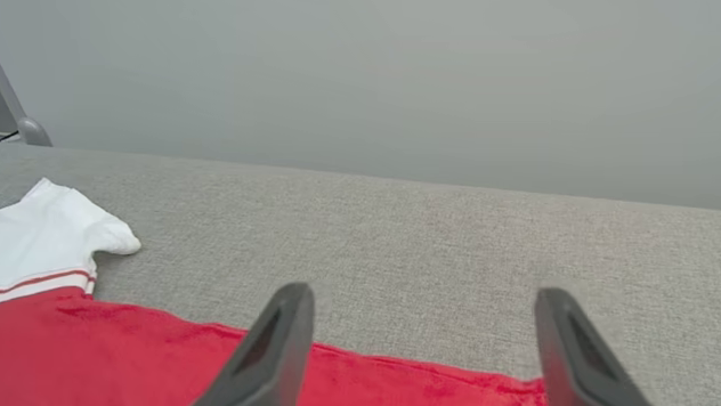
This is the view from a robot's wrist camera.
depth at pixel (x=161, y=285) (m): 0.341
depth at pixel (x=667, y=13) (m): 0.483
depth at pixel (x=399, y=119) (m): 0.636
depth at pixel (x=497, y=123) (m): 0.597
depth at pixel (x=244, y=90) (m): 0.691
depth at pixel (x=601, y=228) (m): 0.370
